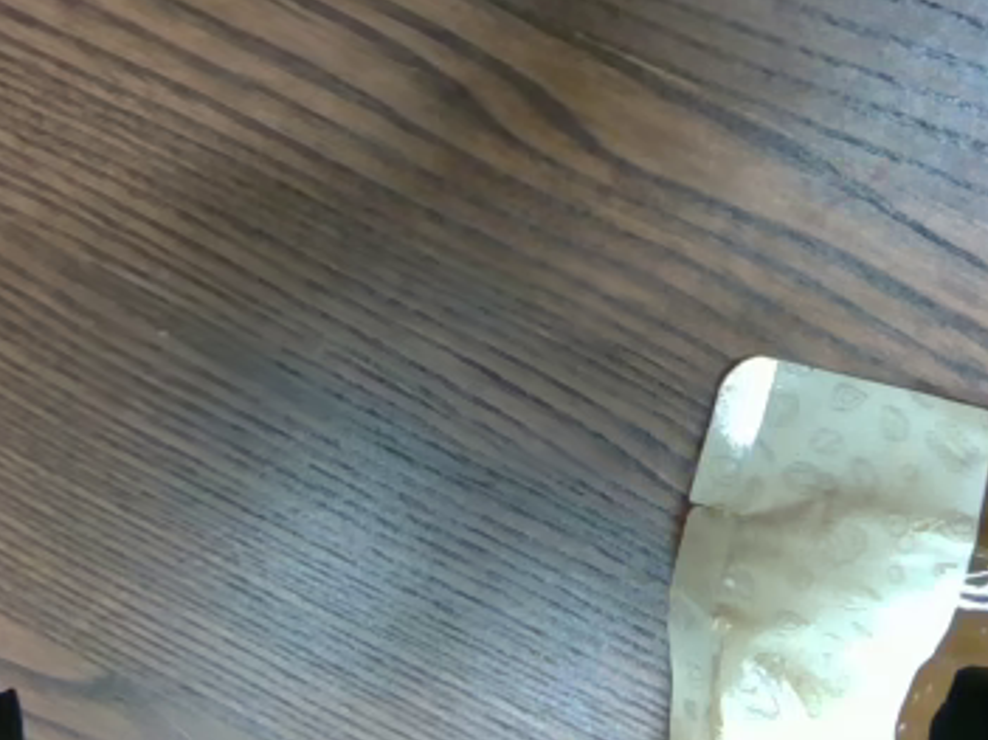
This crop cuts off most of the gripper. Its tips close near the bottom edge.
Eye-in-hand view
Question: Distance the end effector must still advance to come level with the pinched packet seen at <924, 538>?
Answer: 0.061 m

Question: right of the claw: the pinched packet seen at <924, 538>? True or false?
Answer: true

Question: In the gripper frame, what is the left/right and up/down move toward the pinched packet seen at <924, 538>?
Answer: right by 0.085 m / down by 0.020 m

